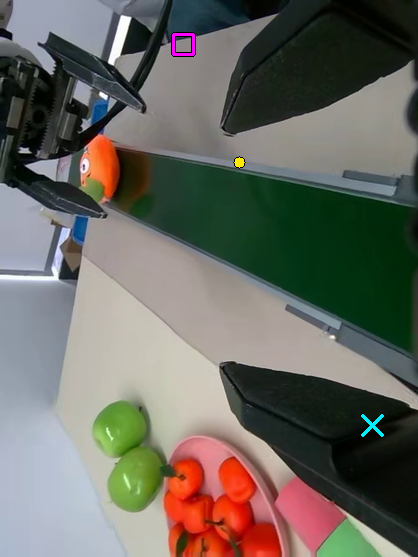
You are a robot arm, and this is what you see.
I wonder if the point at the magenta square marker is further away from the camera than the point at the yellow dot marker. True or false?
True.
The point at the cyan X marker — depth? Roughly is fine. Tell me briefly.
Roughly 0.06 meters.
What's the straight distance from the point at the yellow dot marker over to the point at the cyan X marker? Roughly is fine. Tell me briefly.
Roughly 0.25 meters.
